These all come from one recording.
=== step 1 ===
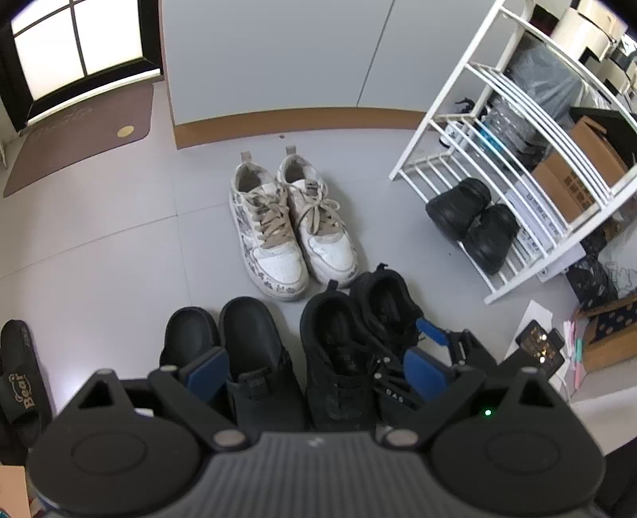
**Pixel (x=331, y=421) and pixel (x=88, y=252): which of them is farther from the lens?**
pixel (x=88, y=252)

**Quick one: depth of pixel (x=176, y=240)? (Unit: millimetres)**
560

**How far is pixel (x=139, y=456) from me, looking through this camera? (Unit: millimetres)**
46

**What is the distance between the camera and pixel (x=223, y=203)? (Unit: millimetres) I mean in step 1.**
617

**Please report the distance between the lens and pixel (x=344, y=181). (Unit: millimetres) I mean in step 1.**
709

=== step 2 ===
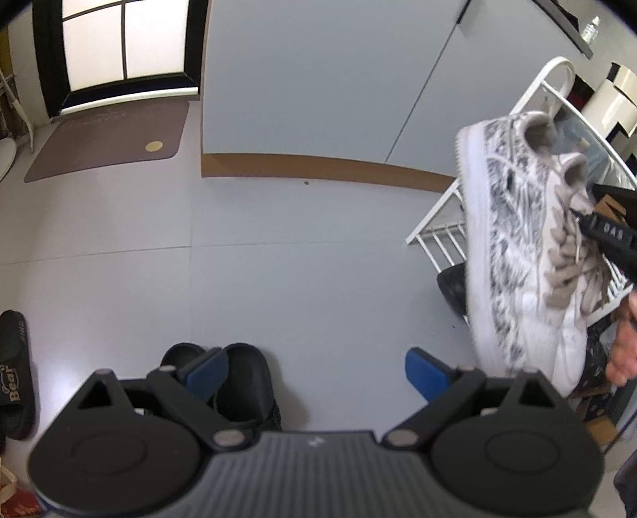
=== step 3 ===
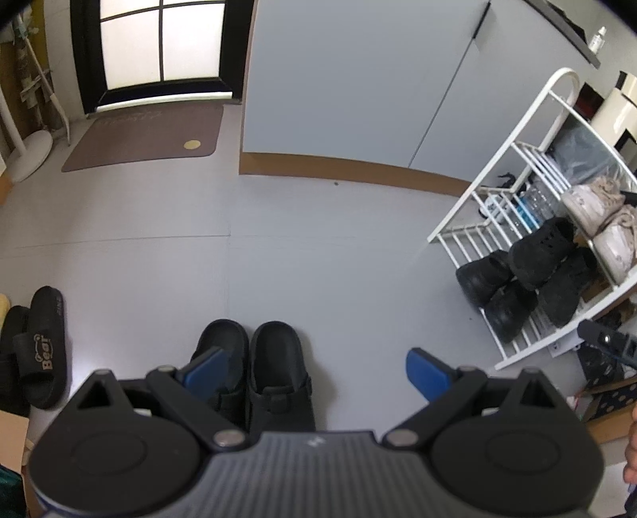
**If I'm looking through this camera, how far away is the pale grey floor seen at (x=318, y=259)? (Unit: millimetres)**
696

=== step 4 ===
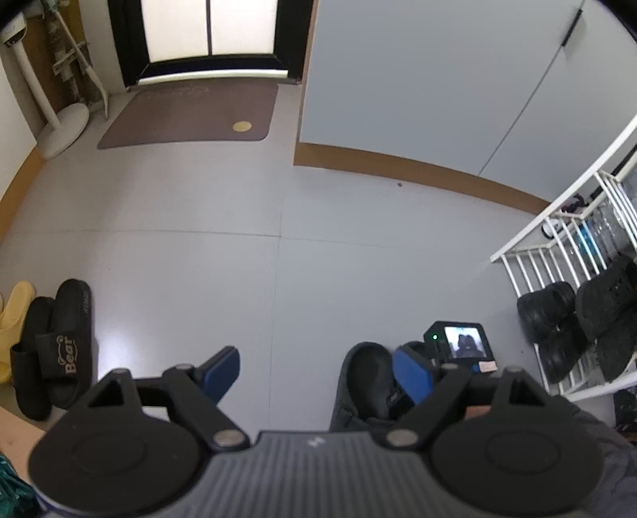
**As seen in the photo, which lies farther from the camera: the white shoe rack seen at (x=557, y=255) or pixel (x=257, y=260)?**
white shoe rack seen at (x=557, y=255)

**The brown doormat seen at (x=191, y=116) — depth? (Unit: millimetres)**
783

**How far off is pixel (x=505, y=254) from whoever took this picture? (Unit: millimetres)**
655

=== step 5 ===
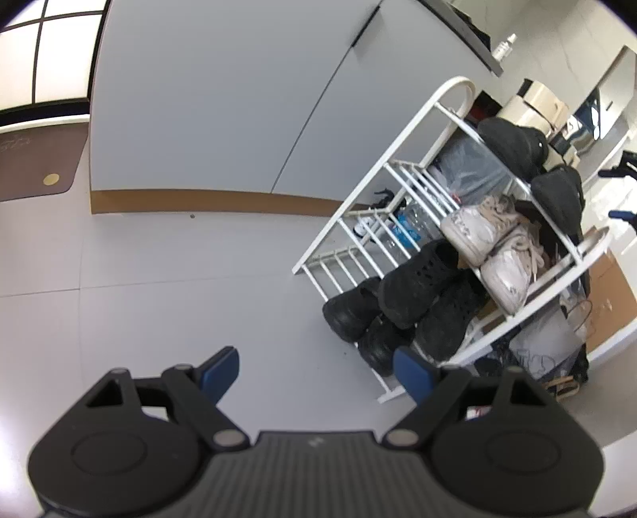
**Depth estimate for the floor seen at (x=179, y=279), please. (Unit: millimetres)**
625

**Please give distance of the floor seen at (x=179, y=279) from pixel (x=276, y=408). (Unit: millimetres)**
359

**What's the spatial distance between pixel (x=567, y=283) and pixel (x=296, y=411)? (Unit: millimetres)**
582

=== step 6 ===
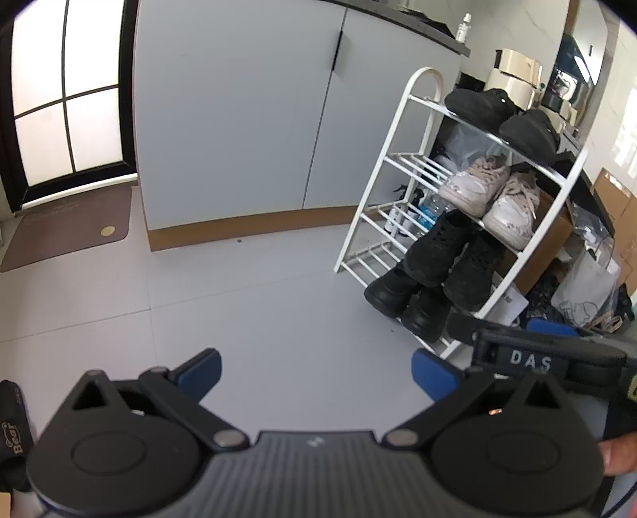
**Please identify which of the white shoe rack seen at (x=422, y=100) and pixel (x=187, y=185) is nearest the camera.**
white shoe rack seen at (x=422, y=100)

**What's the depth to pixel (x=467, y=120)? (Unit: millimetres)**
469

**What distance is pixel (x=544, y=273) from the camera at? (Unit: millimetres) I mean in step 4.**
691

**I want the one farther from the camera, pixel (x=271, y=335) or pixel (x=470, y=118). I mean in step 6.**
pixel (x=271, y=335)

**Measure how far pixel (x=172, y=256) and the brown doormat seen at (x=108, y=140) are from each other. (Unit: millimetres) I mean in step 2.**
574

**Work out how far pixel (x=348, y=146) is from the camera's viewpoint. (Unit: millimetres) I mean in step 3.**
743

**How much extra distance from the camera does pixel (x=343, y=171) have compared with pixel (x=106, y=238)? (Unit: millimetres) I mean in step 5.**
261

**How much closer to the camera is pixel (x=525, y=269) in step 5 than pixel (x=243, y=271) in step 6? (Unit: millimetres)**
388

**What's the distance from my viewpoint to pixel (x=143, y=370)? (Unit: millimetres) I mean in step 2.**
457

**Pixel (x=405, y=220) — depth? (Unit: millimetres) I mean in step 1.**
698

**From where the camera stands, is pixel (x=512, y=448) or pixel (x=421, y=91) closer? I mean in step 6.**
pixel (x=512, y=448)

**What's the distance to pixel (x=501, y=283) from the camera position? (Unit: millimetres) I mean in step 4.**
663

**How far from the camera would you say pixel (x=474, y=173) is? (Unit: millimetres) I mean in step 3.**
863

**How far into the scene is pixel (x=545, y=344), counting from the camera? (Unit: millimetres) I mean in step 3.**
502

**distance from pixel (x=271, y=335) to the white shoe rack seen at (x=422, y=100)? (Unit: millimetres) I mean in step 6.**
671

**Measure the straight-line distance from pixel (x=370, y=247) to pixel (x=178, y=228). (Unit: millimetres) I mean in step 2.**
469

